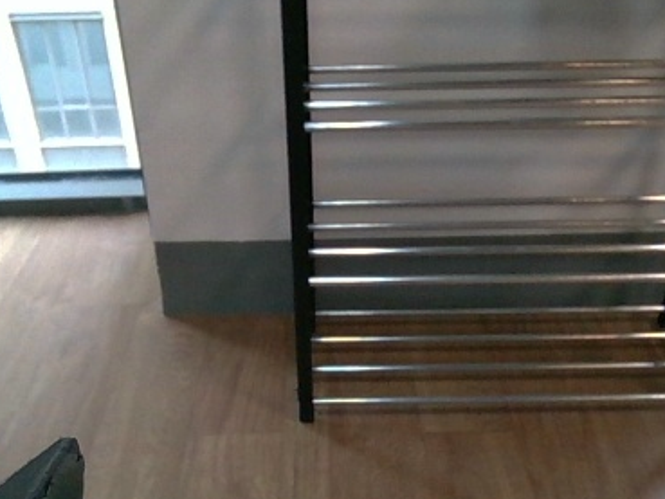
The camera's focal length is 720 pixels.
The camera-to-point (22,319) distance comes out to 1017 mm.
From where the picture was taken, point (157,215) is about 950 mm away.
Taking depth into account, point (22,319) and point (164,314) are 204 mm apart.
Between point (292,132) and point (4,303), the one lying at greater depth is point (4,303).
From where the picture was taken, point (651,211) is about 948 mm away.
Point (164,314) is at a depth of 1028 mm.
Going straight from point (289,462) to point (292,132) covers 355 mm.
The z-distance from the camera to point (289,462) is 766 mm.
